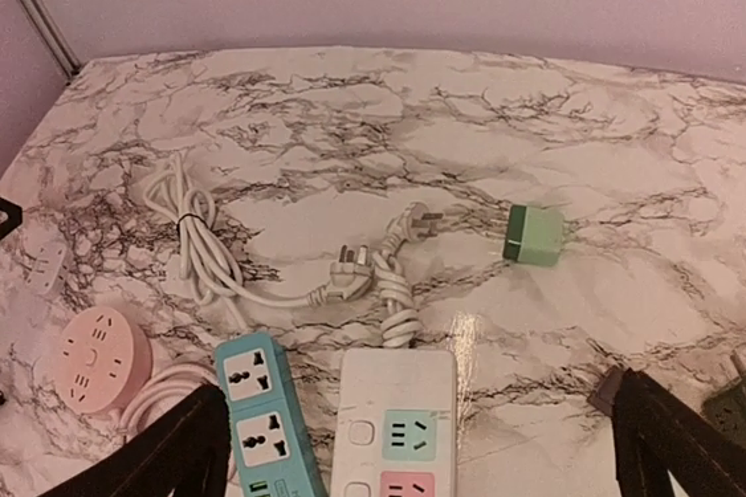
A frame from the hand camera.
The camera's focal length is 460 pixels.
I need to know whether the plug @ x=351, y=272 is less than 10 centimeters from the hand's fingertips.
no

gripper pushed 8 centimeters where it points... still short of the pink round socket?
yes

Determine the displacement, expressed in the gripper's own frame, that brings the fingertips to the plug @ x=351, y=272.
left by 4.6 centimeters, down by 12.2 centimeters, forward by 21.4 centimeters

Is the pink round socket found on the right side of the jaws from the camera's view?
no

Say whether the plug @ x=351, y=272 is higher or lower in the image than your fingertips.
higher

